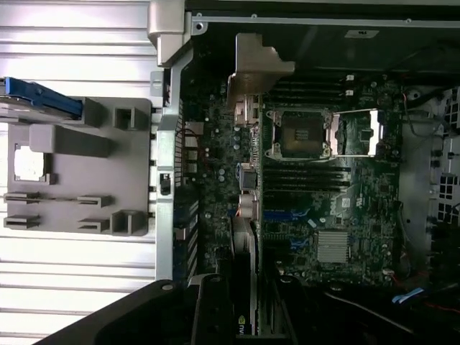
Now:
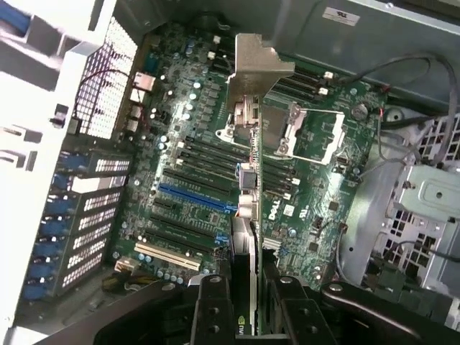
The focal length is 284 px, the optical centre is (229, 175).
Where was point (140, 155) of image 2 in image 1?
[204, 191]
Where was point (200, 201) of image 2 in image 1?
[268, 216]
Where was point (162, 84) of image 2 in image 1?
[207, 125]
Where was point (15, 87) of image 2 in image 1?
[77, 162]
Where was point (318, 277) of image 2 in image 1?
[388, 253]
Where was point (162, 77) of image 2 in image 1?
[206, 119]
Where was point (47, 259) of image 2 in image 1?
hidden
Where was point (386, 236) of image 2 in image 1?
[436, 201]
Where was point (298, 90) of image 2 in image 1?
[326, 97]
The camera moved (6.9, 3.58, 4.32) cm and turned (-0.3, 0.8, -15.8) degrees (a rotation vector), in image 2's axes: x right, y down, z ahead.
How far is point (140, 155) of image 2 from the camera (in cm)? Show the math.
Match in image 1: (204, 191)
Lens distortion: small
Without the rotation = (204, 191) rotated by (0.3, -0.8, 15.8) degrees = (197, 182)
Shift in x = 197 - 140 = 57 px
Pixels from centre = 197 - 229 = -32 px
Depth = (focal length × move right - pixels from centre × move ahead) / shift = (284 × 6.9 - (-32) × 4.32) / 57 = (1959.6 - (-138.24)) / 57 = 2097.84 / 57 = 36.8 cm
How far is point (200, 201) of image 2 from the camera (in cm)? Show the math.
Match in image 1: (268, 216)
Lens distortion: small
Without the rotation = (268, 216) rotated by (0.3, -0.8, 15.8) degrees = (252, 223)
Shift in x = 252 - 200 = 52 px
Pixels from centre = 252 - 229 = 23 px
Depth = (focal length × move right - pixels from centre × move ahead) / shift = (284 × 6.9 - 23 × 4.32) / 52 = (1959.6 - 99.36) / 52 = 1860.24 / 52 = 35.8 cm
